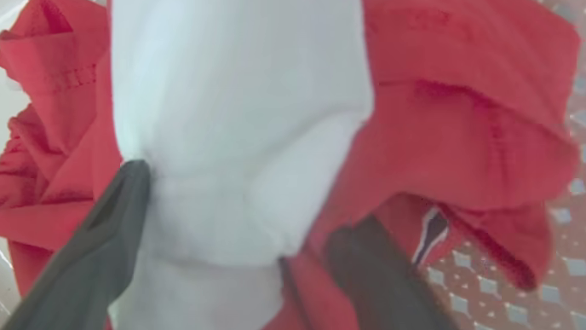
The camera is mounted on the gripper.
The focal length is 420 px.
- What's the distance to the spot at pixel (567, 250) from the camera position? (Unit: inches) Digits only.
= 6.8
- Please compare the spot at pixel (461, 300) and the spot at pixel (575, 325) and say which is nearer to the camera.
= spot at pixel (575, 325)
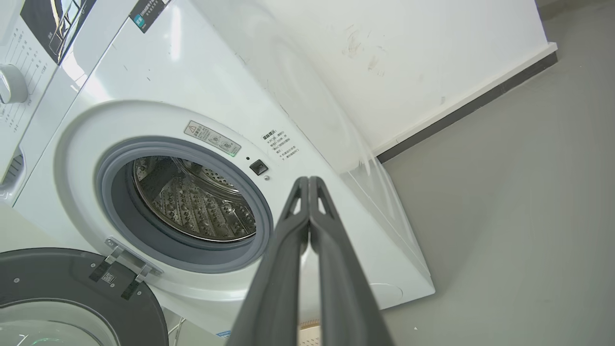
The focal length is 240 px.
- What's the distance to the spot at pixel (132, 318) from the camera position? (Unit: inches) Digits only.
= 19.4
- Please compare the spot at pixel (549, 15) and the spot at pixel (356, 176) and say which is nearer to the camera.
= spot at pixel (356, 176)
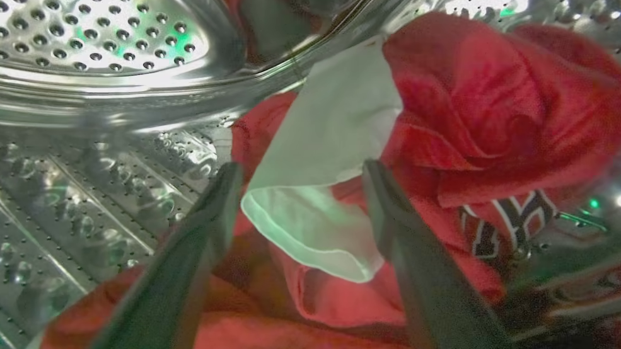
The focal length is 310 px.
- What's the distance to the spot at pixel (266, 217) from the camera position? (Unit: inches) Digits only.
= 4.6
